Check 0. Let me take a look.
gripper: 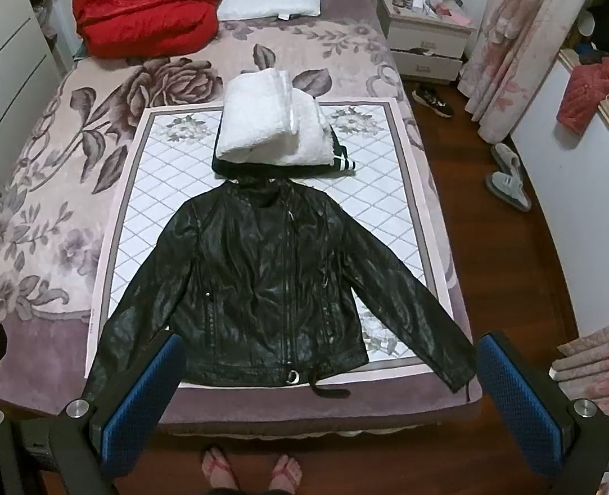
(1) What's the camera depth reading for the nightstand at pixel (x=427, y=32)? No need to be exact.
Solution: It's about 59 in away.
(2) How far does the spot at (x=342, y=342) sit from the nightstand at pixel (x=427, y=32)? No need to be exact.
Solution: That's roughly 64 in.
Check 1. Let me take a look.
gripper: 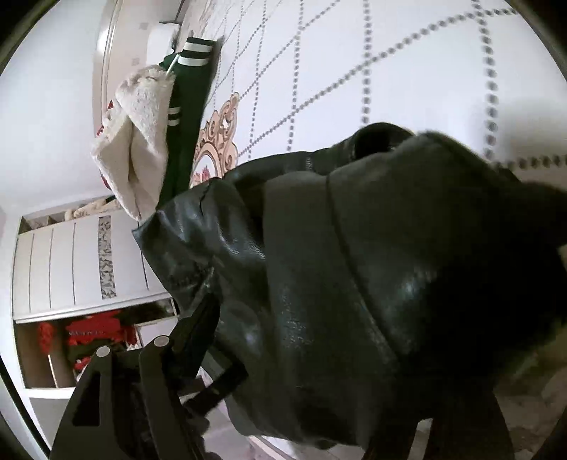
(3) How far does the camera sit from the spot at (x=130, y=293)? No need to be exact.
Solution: The spot at (x=130, y=293) sits about 61 in away.
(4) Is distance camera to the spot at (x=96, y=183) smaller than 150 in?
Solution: Yes.
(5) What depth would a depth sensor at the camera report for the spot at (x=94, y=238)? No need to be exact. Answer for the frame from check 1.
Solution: Somewhere near 62 in.
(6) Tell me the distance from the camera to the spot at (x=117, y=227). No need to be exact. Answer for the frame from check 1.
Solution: Around 68 in.
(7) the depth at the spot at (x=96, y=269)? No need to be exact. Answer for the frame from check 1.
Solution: About 58 in.
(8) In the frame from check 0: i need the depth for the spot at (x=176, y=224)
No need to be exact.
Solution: Close to 33 in.
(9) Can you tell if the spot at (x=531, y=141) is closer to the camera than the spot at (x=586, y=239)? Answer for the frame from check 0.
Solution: No.
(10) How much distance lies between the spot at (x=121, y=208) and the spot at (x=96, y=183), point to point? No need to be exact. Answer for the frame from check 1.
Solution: It's about 17 in.
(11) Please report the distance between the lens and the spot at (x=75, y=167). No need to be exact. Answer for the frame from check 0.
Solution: The depth is 38 in.
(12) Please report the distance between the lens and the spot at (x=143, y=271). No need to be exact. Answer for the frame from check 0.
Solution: Looks like 31 in.
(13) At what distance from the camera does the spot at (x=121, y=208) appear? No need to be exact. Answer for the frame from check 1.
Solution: Looks like 72 in.
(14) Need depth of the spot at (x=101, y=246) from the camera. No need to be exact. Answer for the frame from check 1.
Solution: The depth is 62 in.
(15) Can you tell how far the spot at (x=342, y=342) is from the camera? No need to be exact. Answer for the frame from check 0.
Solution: It's 28 in away.
